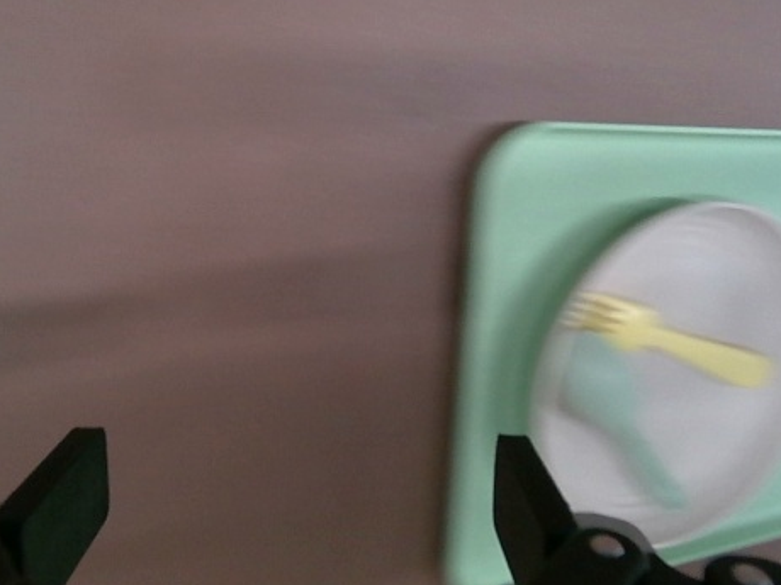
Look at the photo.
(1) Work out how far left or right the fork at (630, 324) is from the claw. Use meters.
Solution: 0.162 meters to the right.
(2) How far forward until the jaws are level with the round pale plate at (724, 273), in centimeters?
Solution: About 20.4 centimeters.
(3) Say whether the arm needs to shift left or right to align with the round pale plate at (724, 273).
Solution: Right.
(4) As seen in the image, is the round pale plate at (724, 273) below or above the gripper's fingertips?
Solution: Above.
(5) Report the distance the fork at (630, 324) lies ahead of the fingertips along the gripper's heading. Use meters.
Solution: About 0.183 meters.
